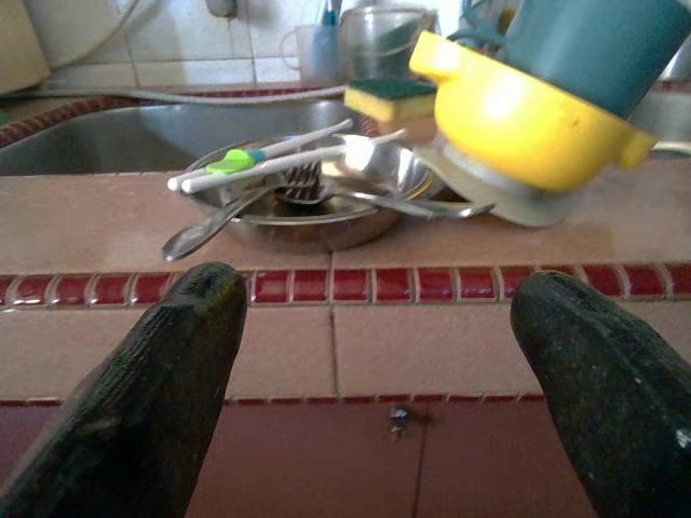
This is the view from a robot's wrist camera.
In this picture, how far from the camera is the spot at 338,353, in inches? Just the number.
8.7

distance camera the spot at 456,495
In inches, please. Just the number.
15.4

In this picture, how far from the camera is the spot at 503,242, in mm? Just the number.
228

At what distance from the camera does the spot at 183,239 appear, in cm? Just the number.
16.4

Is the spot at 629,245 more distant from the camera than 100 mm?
Yes.

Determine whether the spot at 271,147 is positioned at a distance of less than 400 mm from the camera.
Yes.

